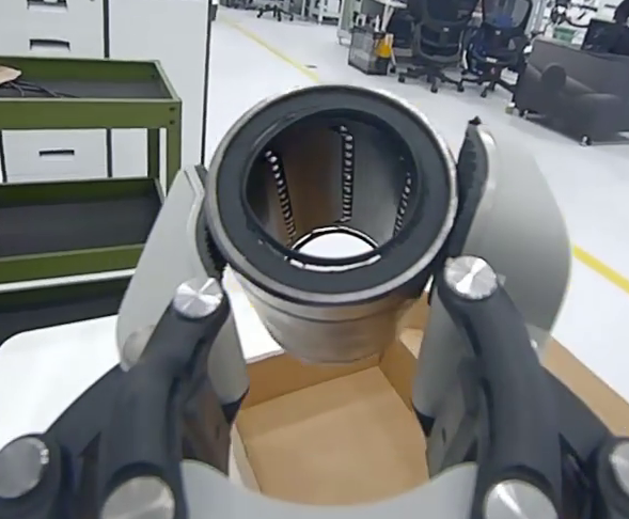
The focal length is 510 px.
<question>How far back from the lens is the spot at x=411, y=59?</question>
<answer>Looks like 174.5 in.</answer>
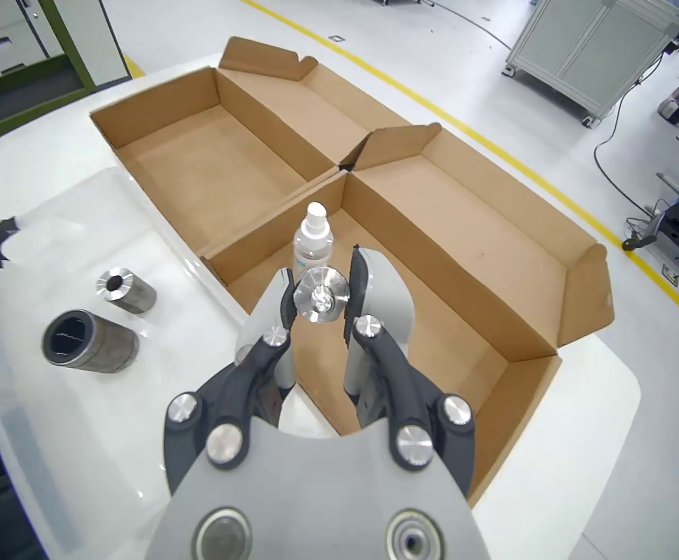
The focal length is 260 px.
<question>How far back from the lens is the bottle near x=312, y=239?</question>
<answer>Looks like 8.9 in.</answer>
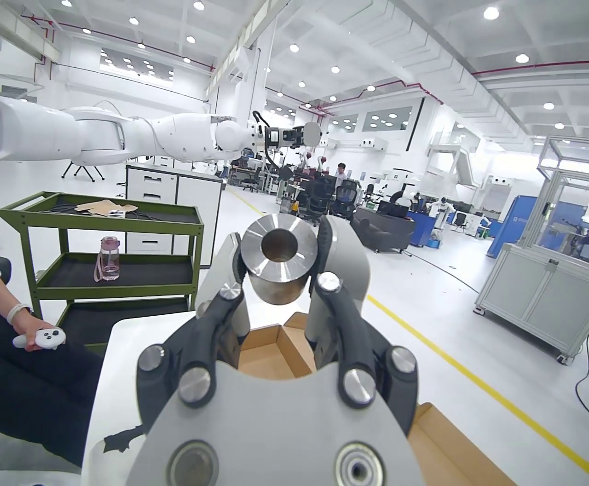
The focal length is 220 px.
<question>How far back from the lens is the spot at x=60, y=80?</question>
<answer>Looks like 210.5 in.</answer>
